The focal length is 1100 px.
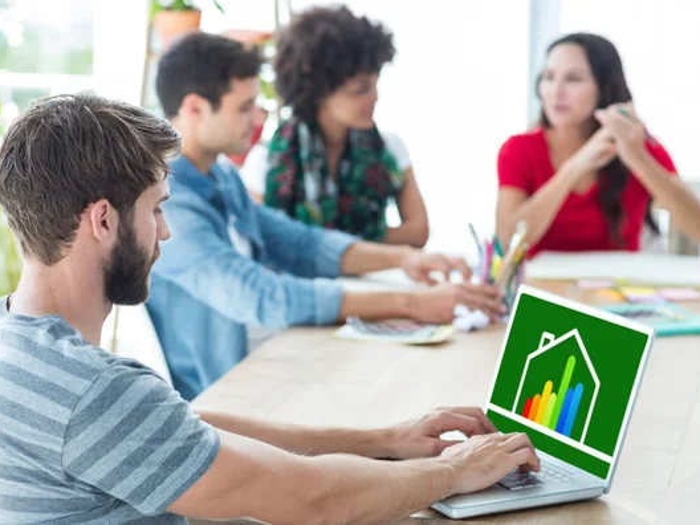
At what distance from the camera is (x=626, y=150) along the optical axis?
110 inches

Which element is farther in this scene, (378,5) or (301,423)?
(378,5)

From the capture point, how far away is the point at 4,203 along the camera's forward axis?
1230mm

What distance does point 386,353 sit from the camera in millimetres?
2086

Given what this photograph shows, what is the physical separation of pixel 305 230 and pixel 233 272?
0.55m

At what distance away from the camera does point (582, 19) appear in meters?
4.84

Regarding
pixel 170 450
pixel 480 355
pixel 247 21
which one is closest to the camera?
pixel 170 450

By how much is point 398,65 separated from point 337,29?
2.18 metres

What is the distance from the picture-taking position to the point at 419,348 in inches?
83.7

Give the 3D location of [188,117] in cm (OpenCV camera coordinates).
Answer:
(-36, -33, 247)

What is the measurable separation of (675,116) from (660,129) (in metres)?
0.08

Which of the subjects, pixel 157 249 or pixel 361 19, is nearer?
pixel 157 249

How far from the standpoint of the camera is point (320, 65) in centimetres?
310

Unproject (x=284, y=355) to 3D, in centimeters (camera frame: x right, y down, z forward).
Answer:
(-12, 18, 208)

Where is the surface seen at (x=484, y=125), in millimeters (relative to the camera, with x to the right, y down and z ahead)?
(640, -653, 5234)

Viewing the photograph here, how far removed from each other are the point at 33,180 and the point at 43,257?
0.09 metres

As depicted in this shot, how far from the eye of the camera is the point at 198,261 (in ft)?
7.45

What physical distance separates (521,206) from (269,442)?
1607mm

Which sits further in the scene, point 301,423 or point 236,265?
point 236,265

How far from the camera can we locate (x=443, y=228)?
544 centimetres

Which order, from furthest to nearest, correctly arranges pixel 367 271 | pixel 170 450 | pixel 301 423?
pixel 367 271
pixel 301 423
pixel 170 450

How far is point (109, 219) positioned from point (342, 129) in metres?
1.96

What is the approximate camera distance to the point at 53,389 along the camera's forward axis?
3.65 ft
